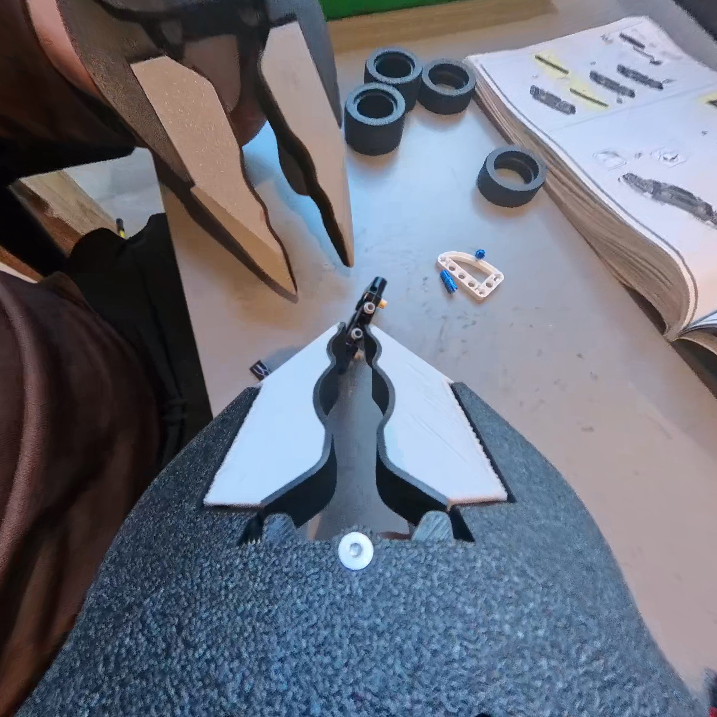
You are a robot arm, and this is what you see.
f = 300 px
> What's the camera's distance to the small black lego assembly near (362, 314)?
The camera is 15.4 cm from the small black lego assembly near (362, 314).
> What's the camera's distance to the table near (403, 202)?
The camera is 21.3 cm from the table near (403, 202).
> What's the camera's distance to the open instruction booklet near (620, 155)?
The camera is 19.9 cm from the open instruction booklet near (620, 155).
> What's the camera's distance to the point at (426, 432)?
The camera is 8.0 cm from the point at (426, 432).
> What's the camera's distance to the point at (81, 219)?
The camera is 73.3 cm from the point at (81, 219).
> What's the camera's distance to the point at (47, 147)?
The camera is 23.5 cm from the point at (47, 147).
